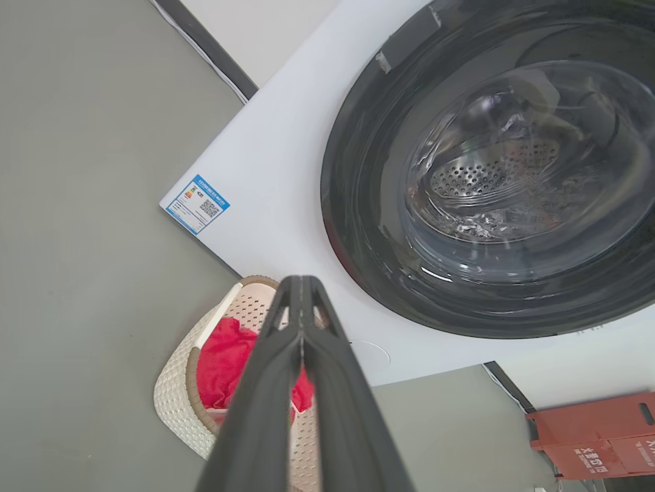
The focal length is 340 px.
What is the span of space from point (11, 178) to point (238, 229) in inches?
13.03

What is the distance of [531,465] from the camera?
1.290m

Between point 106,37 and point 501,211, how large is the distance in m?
0.855

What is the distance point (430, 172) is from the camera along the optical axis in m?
0.451

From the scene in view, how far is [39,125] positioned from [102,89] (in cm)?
16.2

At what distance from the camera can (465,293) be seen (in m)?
0.524

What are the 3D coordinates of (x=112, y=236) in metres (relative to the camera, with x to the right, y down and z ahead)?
(-0.341, -0.016, 0.501)

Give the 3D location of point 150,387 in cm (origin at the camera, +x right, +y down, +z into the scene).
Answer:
(-24.9, 20.0, 45.3)

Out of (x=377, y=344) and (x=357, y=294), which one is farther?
(x=377, y=344)

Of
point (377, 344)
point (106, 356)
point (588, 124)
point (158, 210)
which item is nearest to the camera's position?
point (588, 124)

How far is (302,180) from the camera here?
0.466m

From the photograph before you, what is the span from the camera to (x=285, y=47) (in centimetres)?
88.2

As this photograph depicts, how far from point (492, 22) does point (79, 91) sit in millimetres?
666

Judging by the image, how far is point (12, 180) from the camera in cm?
42.5

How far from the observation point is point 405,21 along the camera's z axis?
0.326 m

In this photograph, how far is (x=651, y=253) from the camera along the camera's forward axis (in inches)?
16.36

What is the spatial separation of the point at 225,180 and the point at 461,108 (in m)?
0.333

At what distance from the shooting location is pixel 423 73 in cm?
33.6

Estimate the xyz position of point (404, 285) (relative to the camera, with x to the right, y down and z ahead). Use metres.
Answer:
(0.120, 0.062, 0.530)

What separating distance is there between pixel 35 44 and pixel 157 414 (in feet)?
2.201

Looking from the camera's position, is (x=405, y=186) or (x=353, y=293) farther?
(x=353, y=293)

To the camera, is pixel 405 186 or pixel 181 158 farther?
pixel 181 158

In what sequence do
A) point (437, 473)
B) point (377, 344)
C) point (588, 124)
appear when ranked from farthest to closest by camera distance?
point (437, 473)
point (377, 344)
point (588, 124)
